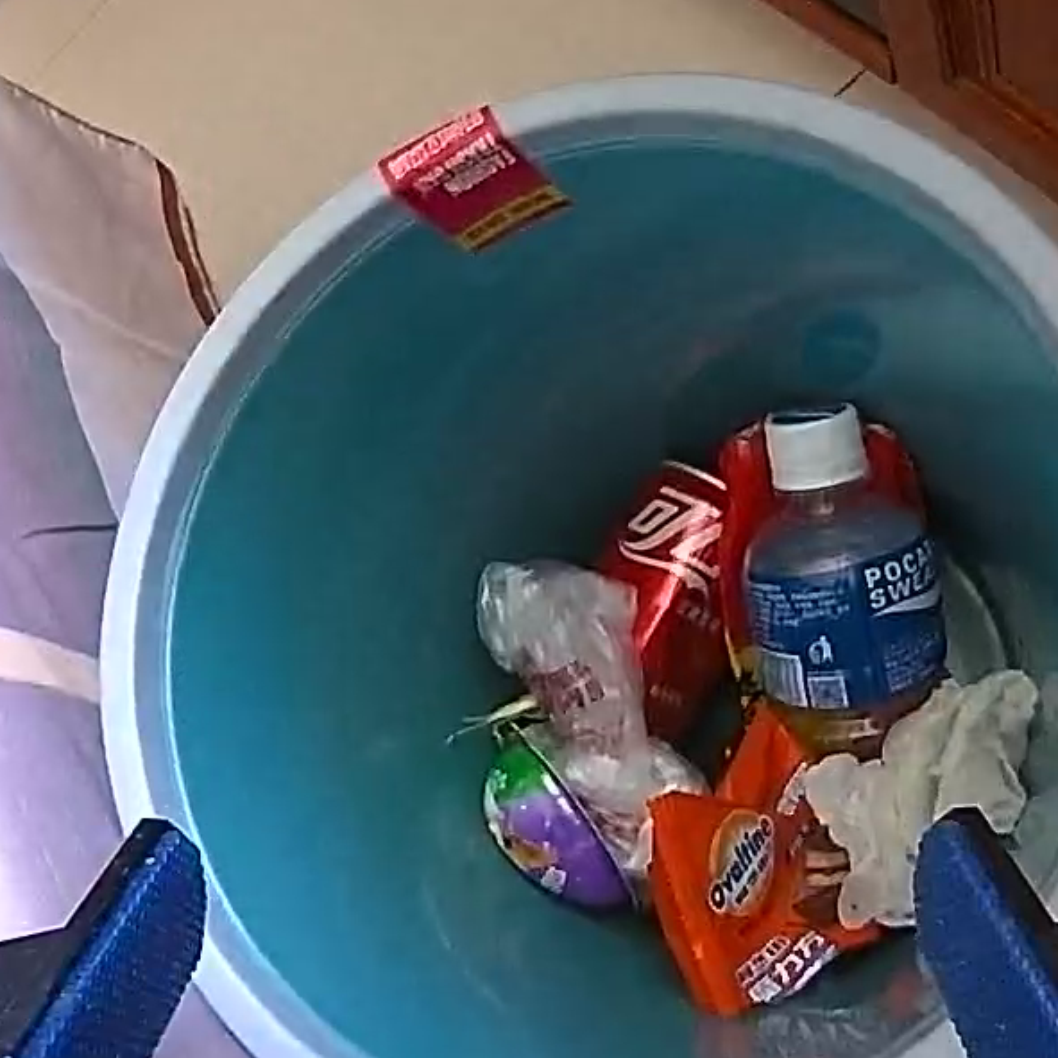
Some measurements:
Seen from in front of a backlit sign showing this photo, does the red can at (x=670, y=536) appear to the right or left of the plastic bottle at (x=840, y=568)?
left

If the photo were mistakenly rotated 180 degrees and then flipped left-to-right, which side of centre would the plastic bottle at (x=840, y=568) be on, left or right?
right

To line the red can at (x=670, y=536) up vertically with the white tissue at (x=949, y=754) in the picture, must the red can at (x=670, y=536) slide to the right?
yes

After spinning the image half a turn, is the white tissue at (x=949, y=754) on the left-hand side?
yes

